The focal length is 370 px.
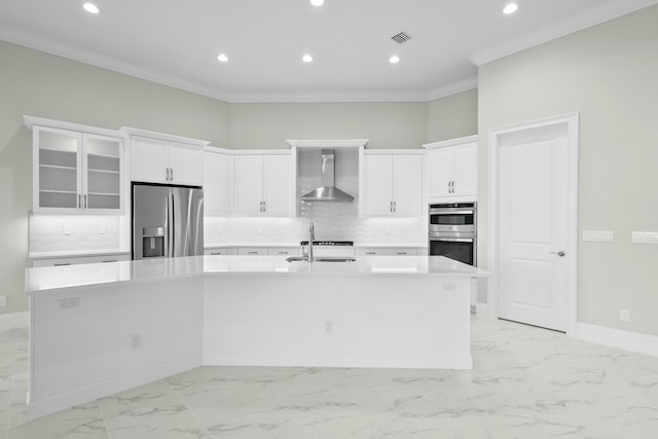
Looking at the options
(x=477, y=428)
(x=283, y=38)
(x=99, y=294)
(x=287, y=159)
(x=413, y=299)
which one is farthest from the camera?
(x=287, y=159)

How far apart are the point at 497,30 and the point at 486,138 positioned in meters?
1.26

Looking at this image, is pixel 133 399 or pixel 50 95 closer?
pixel 133 399

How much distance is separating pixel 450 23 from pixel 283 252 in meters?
3.92

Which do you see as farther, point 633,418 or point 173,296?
point 173,296

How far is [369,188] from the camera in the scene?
6.00 meters

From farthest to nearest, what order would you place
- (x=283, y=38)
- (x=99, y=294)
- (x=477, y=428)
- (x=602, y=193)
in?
1. (x=283, y=38)
2. (x=602, y=193)
3. (x=99, y=294)
4. (x=477, y=428)

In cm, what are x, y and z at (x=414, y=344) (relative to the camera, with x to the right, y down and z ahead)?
(73, 107, 316)

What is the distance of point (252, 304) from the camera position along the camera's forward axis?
3.19 metres

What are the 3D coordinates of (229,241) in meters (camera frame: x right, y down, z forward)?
(-1.73, 0.38, 6.42)

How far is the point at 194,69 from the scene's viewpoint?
214 inches

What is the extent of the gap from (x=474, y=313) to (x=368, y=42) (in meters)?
3.80

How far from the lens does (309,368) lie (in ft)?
10.2

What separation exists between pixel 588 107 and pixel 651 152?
0.75 metres

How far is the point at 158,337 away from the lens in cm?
292

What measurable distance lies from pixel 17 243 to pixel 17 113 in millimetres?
1538

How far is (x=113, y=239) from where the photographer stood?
5.08 metres

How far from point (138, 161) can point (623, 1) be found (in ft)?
18.7

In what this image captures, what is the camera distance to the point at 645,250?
3.54 m

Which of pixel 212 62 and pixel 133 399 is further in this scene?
pixel 212 62

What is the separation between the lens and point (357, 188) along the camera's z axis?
643cm

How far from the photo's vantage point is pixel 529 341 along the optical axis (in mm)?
3877

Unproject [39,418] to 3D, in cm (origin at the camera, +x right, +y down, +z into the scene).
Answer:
(-182, 125, 231)
